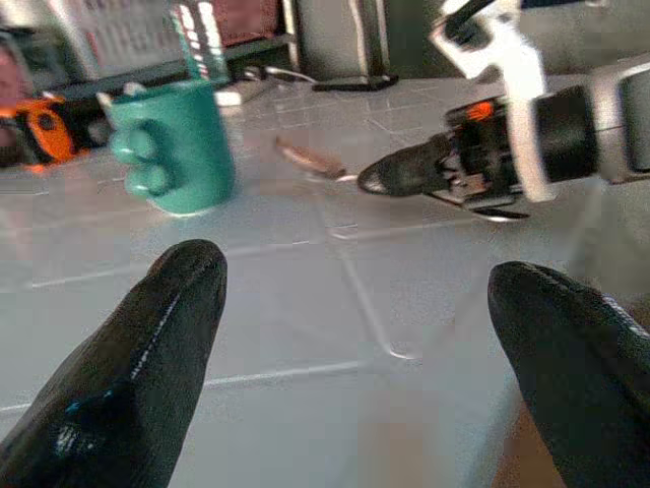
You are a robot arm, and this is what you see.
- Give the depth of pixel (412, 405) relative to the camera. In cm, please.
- about 15.2 cm
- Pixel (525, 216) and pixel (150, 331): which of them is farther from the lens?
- pixel (525, 216)
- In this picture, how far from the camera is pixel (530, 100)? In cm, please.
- about 20.3 cm
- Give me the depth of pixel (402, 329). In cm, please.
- about 18.7 cm
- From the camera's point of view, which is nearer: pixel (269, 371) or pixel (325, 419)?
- pixel (325, 419)
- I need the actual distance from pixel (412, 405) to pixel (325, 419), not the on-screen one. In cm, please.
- about 3.3 cm
